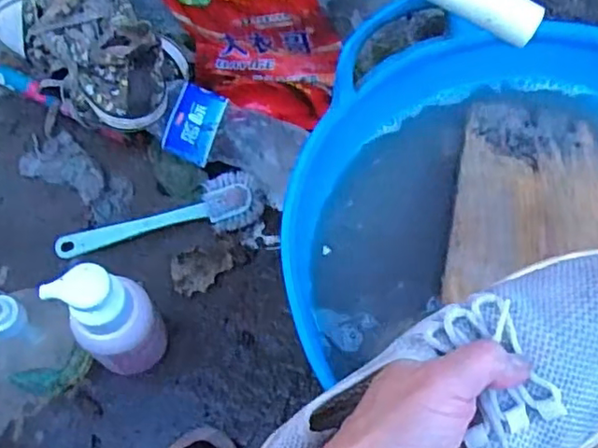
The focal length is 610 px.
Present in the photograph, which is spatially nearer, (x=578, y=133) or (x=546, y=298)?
(x=546, y=298)

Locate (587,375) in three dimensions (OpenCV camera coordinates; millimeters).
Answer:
(134, 71, 287)

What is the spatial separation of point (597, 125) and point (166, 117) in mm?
404

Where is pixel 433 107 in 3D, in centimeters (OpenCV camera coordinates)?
(12.0, -10.4, 55.8)

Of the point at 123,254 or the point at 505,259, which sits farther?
the point at 123,254

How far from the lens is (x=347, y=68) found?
1.526 ft

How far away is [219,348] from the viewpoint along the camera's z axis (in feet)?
1.909

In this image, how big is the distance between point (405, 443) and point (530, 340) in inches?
3.19

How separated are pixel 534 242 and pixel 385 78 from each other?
17.5cm

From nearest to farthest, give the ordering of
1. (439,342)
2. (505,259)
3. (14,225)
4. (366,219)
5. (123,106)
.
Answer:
1. (439,342)
2. (505,259)
3. (366,219)
4. (123,106)
5. (14,225)

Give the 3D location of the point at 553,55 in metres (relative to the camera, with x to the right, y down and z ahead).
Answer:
(0.223, -0.148, 0.549)

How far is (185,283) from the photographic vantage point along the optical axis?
23.74 inches

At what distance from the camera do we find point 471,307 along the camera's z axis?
0.979ft

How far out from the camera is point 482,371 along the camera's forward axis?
10.56 inches

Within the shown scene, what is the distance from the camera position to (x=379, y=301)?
18.72 inches

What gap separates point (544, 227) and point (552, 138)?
105 mm

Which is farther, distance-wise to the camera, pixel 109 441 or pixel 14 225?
pixel 14 225

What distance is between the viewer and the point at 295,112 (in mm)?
664

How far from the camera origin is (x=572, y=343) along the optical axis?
0.945 feet

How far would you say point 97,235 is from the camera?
628 millimetres

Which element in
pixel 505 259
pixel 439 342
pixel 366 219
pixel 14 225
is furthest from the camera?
pixel 14 225

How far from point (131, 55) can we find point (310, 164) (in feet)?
0.726

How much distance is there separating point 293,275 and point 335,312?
64mm
